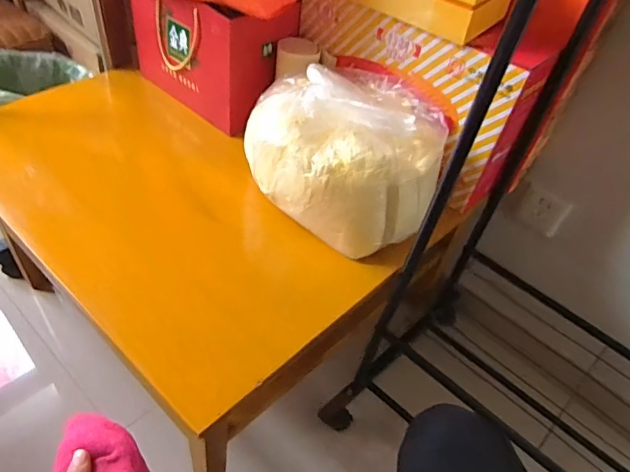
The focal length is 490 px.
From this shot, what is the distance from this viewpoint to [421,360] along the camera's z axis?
0.820 m

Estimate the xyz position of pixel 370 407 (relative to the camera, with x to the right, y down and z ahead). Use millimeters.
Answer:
(113, 359, 991)

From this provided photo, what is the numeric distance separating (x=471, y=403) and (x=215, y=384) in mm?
433

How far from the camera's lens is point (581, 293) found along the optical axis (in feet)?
3.442

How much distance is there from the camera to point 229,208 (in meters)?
0.804

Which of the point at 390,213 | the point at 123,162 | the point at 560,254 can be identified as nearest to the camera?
the point at 390,213

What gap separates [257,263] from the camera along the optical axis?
2.349 ft

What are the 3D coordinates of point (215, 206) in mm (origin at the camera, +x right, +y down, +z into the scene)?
(-168, -46, 803)

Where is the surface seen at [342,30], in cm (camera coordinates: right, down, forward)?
(4.3, -34.8, 88.7)

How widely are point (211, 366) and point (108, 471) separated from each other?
19.2 centimetres

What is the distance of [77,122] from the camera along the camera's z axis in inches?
36.59

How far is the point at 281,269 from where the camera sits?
718 millimetres

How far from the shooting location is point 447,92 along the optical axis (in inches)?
31.89

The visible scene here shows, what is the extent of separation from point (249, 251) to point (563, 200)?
0.649m

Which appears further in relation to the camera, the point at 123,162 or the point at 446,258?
the point at 446,258

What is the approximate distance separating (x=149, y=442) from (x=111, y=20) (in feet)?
2.815

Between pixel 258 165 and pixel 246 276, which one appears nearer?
pixel 246 276

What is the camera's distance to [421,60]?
813 millimetres

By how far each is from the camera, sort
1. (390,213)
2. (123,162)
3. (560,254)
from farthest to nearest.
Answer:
(560,254), (123,162), (390,213)

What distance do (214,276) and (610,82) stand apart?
73.4 centimetres

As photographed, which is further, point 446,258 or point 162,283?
point 446,258

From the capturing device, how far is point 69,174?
0.814 m

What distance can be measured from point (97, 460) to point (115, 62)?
93.2cm
